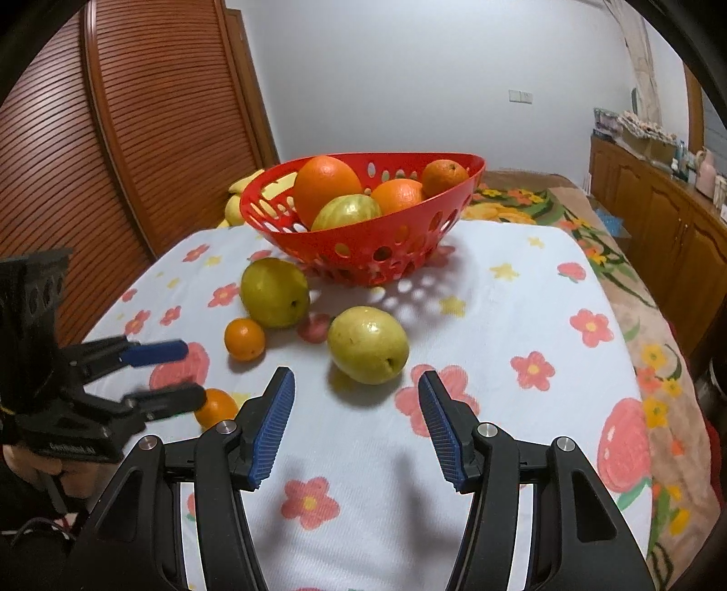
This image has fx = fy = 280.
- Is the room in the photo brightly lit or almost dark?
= Brightly lit
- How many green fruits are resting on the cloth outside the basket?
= Two
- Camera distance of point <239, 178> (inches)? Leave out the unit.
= 42.7
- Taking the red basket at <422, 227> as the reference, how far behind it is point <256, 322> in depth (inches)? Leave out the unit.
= 1.6
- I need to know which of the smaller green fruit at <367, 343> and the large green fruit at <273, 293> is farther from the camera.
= large green fruit
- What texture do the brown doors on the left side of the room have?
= They have narrow horizontal slats or ridges.
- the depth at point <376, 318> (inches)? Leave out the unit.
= 6.7
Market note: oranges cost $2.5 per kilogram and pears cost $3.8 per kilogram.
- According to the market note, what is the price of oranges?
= Oranges cost $2.5 per kilogram.
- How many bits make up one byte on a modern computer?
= Eight bits
